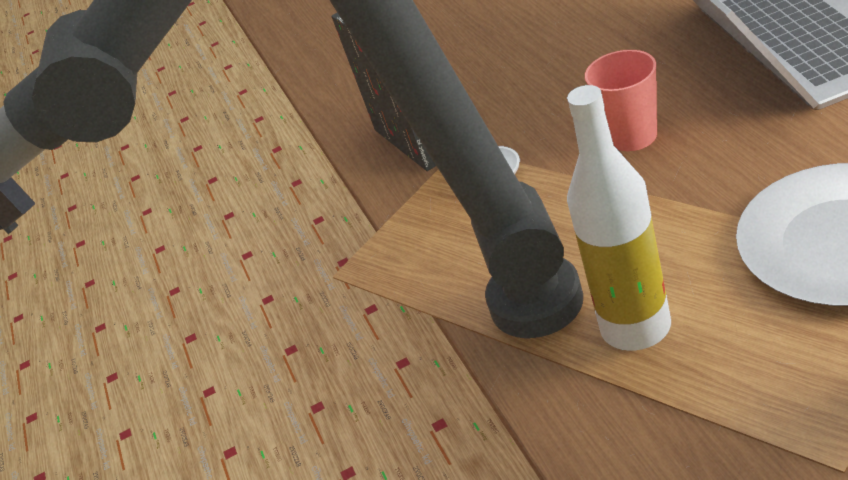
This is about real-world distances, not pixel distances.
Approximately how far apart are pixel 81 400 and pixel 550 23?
155.9 cm

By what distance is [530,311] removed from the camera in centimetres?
114.4

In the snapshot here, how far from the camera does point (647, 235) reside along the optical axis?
3.361 feet

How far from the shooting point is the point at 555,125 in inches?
57.15

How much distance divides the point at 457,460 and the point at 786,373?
1.160 meters

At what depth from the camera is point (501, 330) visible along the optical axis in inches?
46.39

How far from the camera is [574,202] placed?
1.008 m

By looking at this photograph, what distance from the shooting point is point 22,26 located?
14.678 ft

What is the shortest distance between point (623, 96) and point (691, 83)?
188mm

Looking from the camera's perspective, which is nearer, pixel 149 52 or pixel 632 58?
pixel 149 52

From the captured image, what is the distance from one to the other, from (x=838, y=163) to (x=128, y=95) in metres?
0.815

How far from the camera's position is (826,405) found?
3.256ft

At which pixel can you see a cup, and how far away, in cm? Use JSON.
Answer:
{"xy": [630, 102], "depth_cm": 130.2}

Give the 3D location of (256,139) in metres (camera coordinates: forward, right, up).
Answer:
(3.251, -0.515, 0.309)

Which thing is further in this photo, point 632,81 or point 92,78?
point 632,81

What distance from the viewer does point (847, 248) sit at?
3.692ft

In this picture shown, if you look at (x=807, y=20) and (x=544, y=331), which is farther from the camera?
(x=807, y=20)

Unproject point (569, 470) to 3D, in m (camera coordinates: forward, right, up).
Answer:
(1.023, 0.141, -0.223)
